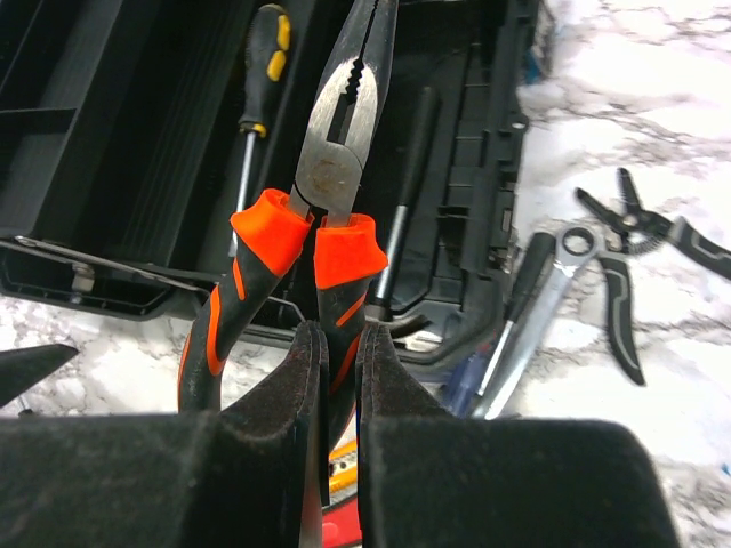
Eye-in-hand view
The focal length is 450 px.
Question: Say the depth of the pliers at (332, 171). Use a full sentence.
Answer: Measured from the camera, the pliers at (332, 171) is 11.2 cm away.

Question: Camera distance of the toolbox at (497, 171)? Use a full sentence.
Answer: Looking through the camera, the toolbox at (497, 171) is about 29.4 cm away.

Question: From the camera's point of view, is the point at (609, 243) or the point at (433, 55) farther away? Use a full sentence.
Answer: Between the point at (433, 55) and the point at (609, 243), the more distant from the lens is the point at (433, 55).

